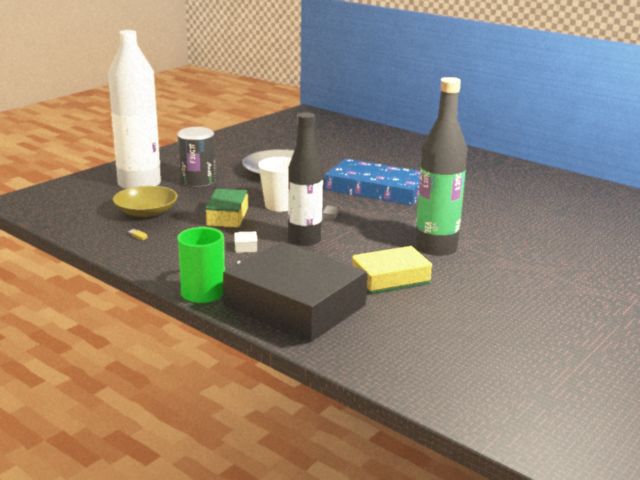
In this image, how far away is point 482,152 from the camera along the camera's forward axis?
1.944m

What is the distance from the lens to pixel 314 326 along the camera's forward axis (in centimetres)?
116.3

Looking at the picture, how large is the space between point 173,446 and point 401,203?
1.048 meters

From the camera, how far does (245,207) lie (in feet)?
5.186

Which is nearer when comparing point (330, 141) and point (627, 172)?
point (627, 172)

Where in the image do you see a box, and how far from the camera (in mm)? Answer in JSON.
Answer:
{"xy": [374, 181], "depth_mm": 1658}

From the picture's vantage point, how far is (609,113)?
5.712ft

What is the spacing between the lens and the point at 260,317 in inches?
47.86

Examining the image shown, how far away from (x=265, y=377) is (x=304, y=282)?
140.8 centimetres

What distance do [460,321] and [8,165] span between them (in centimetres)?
354.5

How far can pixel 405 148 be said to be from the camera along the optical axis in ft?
6.430

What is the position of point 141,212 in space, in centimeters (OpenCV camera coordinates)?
(-33.1, -5.1, 152.3)

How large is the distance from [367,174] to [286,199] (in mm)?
203

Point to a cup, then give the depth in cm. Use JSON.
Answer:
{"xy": [275, 182], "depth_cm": 156.3}

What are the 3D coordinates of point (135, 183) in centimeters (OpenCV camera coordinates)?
(-37.8, -11.6, 168.1)

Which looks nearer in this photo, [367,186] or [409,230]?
[409,230]

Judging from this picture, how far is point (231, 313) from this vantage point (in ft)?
4.063

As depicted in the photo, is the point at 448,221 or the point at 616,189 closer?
the point at 448,221

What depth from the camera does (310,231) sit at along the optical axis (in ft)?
4.751
